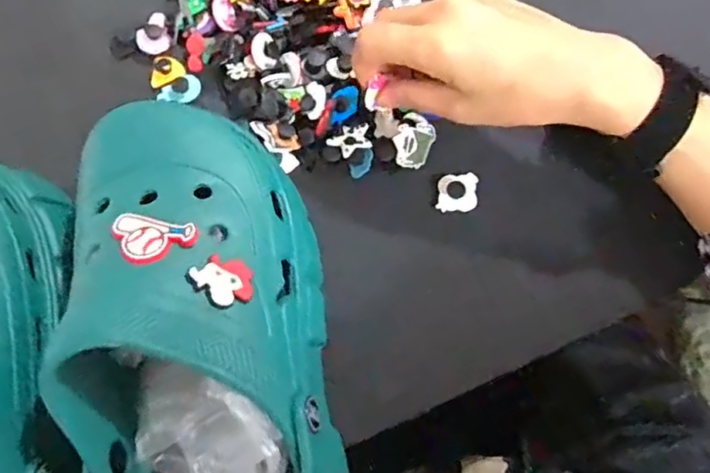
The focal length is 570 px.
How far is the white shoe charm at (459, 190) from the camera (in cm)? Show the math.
Opposite edges: (436, 197), (478, 197)
Real size ≈ 2.6 cm
Size in the image = 478 − 436 = 42 px
Depth = focal length × real size / size in the image = 570 × 2.6 / 42 = 35.3 cm
